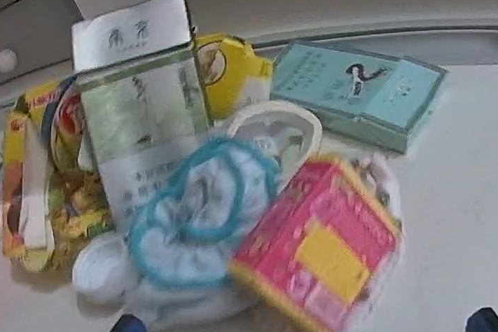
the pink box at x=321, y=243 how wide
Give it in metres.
0.045 metres.
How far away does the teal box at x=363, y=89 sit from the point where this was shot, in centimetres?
21.6 centimetres.
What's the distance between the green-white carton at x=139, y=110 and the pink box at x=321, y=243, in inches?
4.0 inches.
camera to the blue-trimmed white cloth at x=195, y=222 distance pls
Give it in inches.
6.0 inches.
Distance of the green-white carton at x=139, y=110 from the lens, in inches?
6.9 inches.
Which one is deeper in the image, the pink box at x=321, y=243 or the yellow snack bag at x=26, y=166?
The yellow snack bag.
